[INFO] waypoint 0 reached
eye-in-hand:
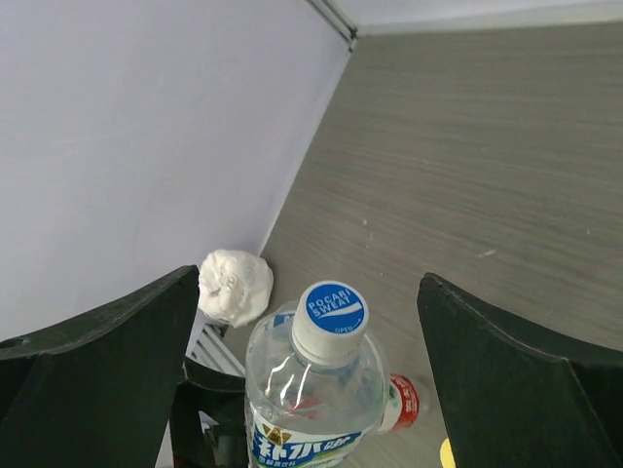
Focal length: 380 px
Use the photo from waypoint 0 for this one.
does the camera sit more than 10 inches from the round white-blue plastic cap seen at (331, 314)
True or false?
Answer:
false
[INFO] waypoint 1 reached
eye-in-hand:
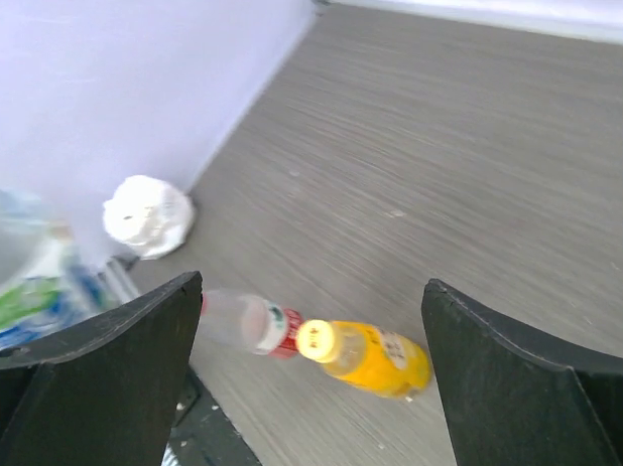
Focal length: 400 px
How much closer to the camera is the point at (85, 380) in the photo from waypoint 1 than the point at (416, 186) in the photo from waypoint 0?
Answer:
20 inches
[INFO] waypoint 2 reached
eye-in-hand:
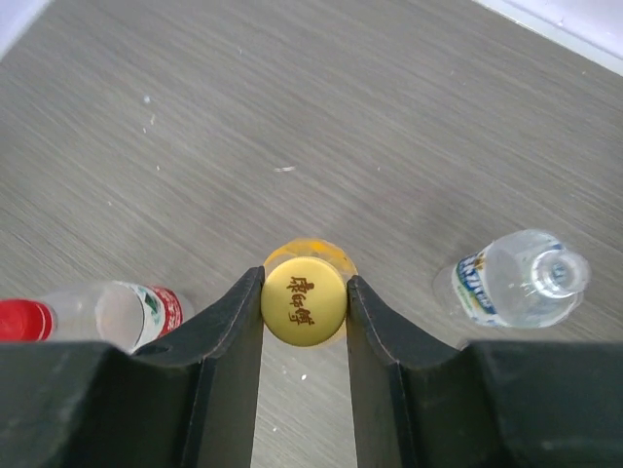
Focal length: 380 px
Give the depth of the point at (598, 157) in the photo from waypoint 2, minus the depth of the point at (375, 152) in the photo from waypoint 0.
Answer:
-9 inches
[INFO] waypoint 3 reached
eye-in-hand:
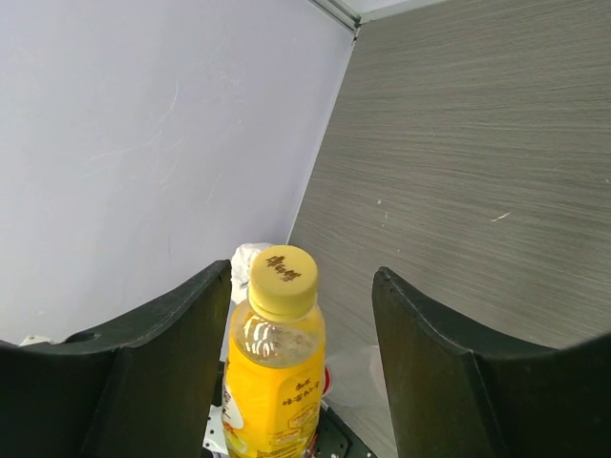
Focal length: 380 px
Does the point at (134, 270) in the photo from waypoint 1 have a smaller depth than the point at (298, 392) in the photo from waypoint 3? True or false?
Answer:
false
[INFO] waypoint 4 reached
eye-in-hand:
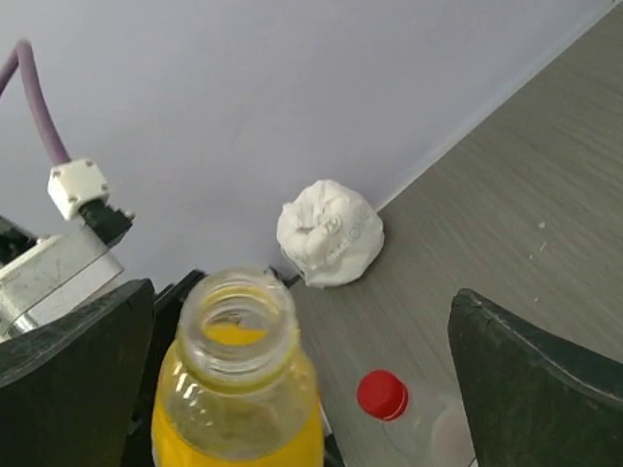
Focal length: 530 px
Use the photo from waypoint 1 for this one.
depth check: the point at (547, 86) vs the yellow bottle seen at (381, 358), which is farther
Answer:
the point at (547, 86)
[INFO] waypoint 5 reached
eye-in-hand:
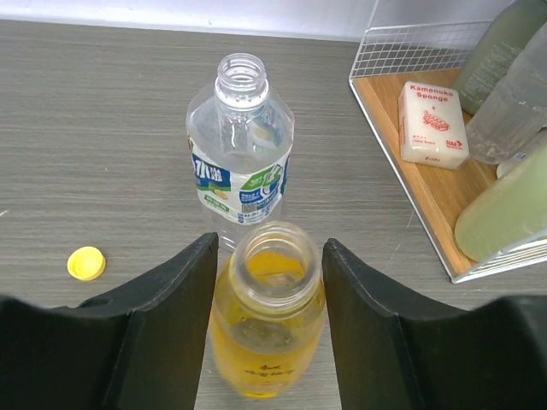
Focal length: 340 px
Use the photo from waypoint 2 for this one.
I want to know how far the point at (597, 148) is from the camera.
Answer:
18 inches
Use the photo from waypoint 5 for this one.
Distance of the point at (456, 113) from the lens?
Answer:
16 inches
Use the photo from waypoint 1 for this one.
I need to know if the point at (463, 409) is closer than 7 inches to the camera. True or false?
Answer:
true
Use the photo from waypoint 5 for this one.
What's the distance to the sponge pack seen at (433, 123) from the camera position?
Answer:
15 inches
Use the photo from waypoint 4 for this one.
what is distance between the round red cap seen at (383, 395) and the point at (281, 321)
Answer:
10 inches
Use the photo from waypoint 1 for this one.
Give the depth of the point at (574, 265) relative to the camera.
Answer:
16 inches
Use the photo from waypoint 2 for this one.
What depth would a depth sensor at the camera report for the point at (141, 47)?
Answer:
20 inches
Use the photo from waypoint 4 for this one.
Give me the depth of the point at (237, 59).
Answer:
28 inches
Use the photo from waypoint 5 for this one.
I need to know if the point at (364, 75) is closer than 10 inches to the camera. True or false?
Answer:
false
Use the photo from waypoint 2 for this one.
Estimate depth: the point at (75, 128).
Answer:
19 inches
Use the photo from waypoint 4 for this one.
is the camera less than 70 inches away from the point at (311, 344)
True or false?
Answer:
true
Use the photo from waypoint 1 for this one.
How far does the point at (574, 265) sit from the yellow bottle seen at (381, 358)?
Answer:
10 inches
